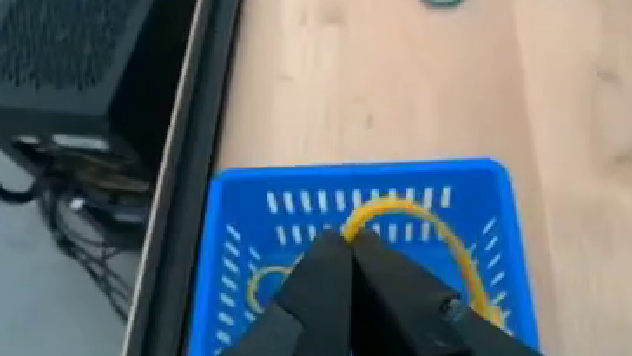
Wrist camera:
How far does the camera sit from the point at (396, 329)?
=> 0.072 m
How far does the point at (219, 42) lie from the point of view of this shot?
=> 0.311 m
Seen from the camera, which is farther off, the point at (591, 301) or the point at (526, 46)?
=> The point at (526, 46)
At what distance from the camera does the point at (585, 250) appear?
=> 0.248 m
